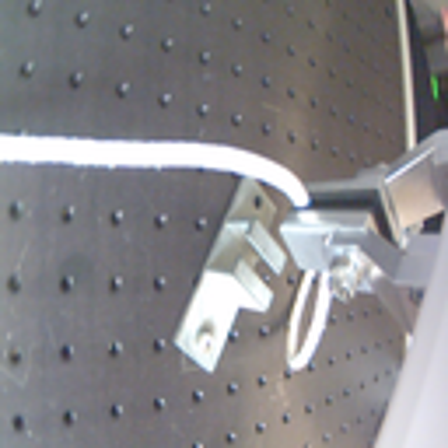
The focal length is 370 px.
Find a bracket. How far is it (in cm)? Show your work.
Position in the image: (229, 281)
Endpoints: (208, 266), (272, 294)
Size in pixels = sqrt((272 - 208)^2 + (294 - 266)^2) = 70 px
Physical size ≈ 3.7 cm
Depth = focal length * physical size / size in pixels = 370 * 3.7 / 70 = 19.6 cm
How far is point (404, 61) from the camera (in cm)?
37.4
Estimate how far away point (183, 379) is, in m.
0.198
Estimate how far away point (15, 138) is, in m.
0.149
